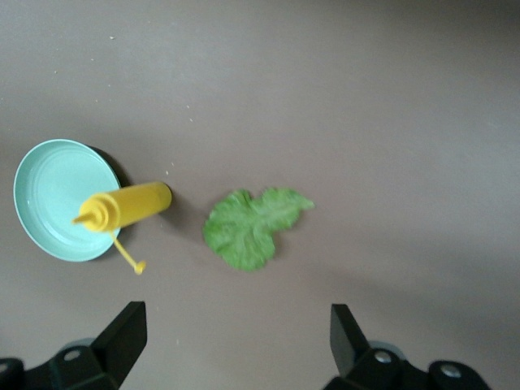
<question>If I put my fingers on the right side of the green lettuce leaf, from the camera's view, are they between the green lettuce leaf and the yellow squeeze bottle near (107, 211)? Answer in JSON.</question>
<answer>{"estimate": "no"}</answer>
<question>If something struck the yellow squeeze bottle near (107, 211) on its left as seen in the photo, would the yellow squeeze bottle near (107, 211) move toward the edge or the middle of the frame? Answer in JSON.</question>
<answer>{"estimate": "the middle"}</answer>
